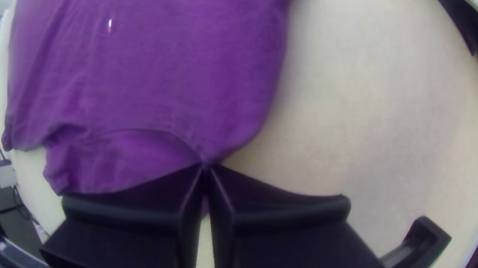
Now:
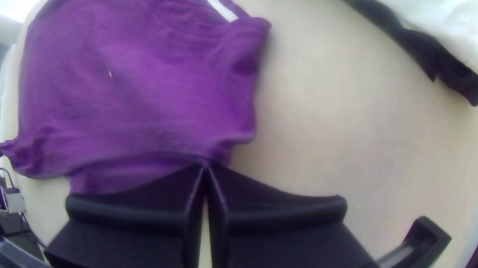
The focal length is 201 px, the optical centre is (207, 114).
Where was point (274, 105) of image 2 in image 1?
[321, 42]
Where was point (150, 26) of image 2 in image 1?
out of view
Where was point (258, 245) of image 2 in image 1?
on the gripper
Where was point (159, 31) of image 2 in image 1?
out of view
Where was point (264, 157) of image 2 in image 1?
[308, 110]
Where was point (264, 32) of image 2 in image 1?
out of view
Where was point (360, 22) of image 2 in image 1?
out of view
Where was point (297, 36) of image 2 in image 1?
out of view
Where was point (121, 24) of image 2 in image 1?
out of view
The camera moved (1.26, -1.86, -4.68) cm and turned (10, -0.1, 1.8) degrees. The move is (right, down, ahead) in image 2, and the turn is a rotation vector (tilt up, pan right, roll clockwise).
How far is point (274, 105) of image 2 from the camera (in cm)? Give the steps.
Match in image 1: (321, 42)
Lens distortion: too large to triangulate
Depth: about 14.8 cm
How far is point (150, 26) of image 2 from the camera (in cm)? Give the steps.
Match in image 1: out of view, so can't triangulate
Depth: about 19.2 cm
